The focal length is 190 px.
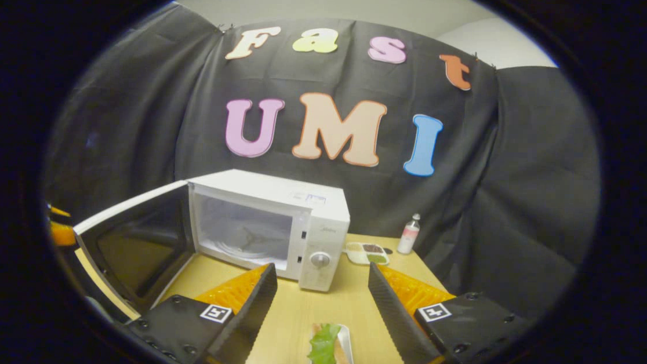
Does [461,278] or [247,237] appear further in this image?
[461,278]

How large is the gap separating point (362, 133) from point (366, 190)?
0.276 metres

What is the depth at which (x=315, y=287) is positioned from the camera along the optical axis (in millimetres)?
396

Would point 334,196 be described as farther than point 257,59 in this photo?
No

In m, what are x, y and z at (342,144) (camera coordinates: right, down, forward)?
(0.080, -0.178, 0.747)

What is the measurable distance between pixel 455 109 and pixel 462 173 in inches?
14.26

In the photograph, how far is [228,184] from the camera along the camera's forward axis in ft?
1.468

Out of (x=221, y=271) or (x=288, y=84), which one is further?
(x=288, y=84)

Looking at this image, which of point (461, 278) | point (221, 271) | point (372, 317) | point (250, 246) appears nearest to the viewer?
point (372, 317)

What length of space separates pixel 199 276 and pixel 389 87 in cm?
103.3

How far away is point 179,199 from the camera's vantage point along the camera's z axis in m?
0.334

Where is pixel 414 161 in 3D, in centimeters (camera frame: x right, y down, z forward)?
(40.1, -10.6, 74.2)

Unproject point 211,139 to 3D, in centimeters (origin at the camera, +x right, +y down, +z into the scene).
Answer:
(-54.2, -23.6, 76.0)

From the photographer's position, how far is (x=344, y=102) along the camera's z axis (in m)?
0.714

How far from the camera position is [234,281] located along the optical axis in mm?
98

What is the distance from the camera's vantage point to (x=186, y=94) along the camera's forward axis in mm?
688

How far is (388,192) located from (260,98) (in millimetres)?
744

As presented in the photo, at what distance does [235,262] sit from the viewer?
0.427 metres

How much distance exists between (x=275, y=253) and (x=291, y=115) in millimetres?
608

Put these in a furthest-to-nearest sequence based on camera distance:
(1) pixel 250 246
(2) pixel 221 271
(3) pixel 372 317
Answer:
(1) pixel 250 246 > (2) pixel 221 271 > (3) pixel 372 317

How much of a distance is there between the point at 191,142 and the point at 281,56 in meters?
0.663

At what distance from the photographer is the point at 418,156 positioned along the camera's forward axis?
2.416ft

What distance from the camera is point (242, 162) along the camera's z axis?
2.561 ft
